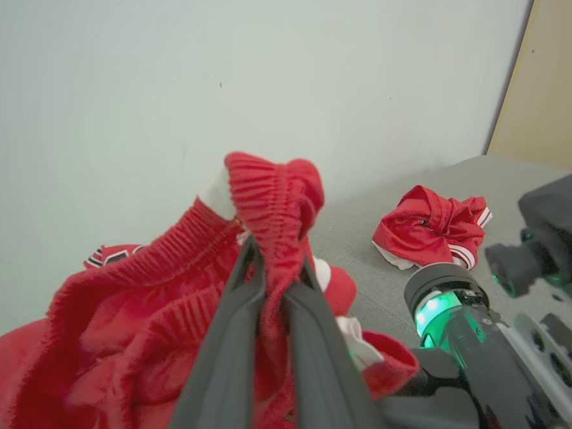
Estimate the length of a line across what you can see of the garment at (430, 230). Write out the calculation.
Real span: about 16.2 cm
Edges: (380, 221), (482, 240)
Span in the image = sqrt((482 - 380)^2 + (240 - 221)^2) = 104 px
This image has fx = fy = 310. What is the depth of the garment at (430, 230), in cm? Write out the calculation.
Depth = focal length * real span / span in the image = 310 * 16.2 / 104 = 48.3 cm
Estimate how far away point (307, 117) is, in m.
0.744
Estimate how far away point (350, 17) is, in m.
0.691
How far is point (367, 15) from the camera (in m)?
0.711
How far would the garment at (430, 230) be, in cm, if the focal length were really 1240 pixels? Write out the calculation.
Depth = focal length * real span / span in the image = 1240 * 16.2 / 104 = 193.2 cm
